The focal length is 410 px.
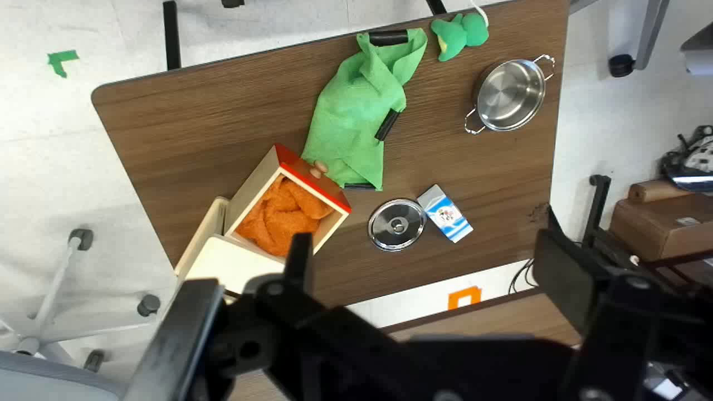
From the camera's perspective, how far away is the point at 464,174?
2.146ft

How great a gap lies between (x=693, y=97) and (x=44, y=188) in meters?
2.19

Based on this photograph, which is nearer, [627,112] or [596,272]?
[596,272]

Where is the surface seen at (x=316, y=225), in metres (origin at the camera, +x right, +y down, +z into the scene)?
(-0.059, 0.035, 0.598)

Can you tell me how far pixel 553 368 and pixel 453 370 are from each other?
0.02m

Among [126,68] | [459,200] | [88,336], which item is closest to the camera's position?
[459,200]

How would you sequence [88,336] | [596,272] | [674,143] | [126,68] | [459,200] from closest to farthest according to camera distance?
[596,272]
[459,200]
[126,68]
[88,336]
[674,143]

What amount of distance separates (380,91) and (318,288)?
0.37 metres

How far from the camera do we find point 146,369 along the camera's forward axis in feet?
0.28

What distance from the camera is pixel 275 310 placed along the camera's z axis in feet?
0.35

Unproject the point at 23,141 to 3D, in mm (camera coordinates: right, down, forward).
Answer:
(-923, -168, 1133)

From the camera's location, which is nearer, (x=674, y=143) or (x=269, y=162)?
(x=269, y=162)

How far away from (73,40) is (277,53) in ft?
2.78

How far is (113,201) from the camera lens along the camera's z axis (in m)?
1.26

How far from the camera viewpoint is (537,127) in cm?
63.7

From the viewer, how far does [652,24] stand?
1.23 meters

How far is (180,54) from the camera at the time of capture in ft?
3.63

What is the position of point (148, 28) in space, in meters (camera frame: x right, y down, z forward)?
(-0.541, -0.450, 1.062)

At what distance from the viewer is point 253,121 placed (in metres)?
0.55

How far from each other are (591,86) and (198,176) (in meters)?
1.36

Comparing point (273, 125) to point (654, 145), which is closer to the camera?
point (273, 125)

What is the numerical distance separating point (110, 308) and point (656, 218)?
1988 mm

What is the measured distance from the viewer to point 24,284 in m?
1.34
